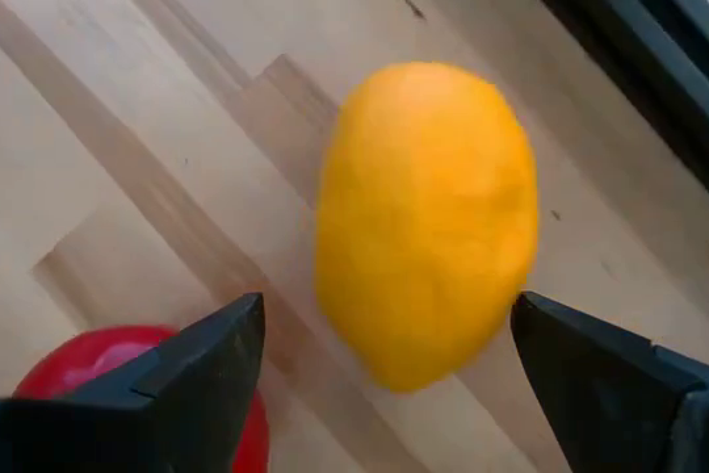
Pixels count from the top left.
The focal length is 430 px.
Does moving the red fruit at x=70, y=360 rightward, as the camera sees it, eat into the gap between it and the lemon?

yes

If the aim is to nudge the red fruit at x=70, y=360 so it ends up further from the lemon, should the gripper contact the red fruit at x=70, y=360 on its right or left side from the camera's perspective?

right

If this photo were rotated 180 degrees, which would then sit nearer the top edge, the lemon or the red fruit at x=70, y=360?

the red fruit

